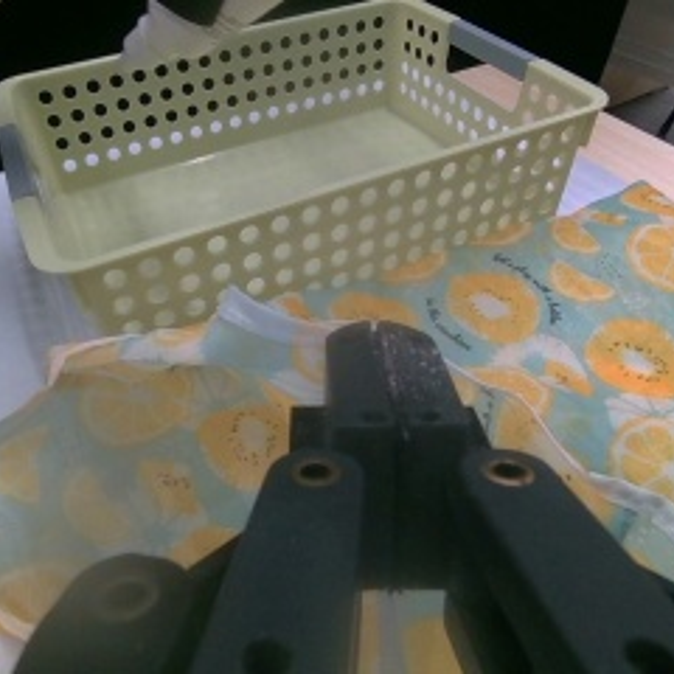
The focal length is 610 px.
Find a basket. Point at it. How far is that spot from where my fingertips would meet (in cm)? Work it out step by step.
Where the fingertips would meet: pixel (367, 372), depth ~ 11.2 cm
Basket: pixel (287, 237), depth ~ 27.8 cm
Forward = object depth - fingertip depth = 27.8 - 11.2 = 16.6 cm
Right of the fingertips ~ -2.3 cm
Down from the fingertips ~ -5.2 cm
Total distance = sqrt(forward**2 + right**2 + down**2) = sqrt(16.6**2 + (-2.3)**2 + (-5.2)**2) = 17.5 cm
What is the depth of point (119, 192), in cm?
42.3
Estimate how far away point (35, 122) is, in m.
0.385
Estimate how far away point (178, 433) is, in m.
0.241
